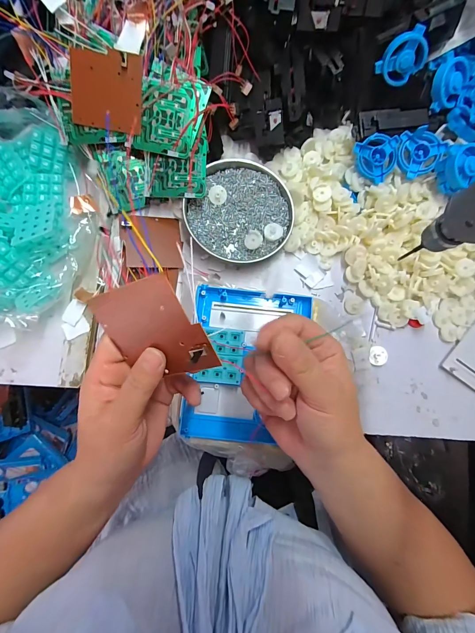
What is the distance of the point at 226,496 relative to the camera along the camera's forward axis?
0.849 ft

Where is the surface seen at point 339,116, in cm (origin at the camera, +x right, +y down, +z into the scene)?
(14.1, -27.7, 41.8)

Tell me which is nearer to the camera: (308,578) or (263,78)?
(308,578)

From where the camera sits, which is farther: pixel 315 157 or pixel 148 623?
pixel 315 157

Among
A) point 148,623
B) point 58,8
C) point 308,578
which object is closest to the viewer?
point 148,623

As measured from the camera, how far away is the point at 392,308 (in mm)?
378

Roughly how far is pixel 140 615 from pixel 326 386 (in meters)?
0.176

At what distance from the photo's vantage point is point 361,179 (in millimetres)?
377

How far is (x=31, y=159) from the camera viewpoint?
373 millimetres

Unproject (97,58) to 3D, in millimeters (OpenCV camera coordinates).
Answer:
(-147, -271, 316)

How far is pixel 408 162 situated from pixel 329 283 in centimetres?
17.0

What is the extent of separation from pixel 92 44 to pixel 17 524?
1.499 ft

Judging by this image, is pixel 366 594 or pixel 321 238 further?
pixel 321 238

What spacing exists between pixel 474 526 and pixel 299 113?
1.027 m

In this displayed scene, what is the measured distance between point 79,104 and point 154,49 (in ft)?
0.331

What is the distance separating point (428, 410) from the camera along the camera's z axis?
369 mm

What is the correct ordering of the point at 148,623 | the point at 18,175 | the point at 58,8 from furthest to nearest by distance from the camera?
the point at 18,175 > the point at 58,8 > the point at 148,623

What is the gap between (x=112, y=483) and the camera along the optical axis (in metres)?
0.219

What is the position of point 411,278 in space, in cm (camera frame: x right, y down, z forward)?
(21.8, -4.8, 38.0)

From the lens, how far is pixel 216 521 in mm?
231

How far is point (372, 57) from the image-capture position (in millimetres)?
365

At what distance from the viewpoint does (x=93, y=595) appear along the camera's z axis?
193mm

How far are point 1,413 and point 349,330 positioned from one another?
0.790 metres
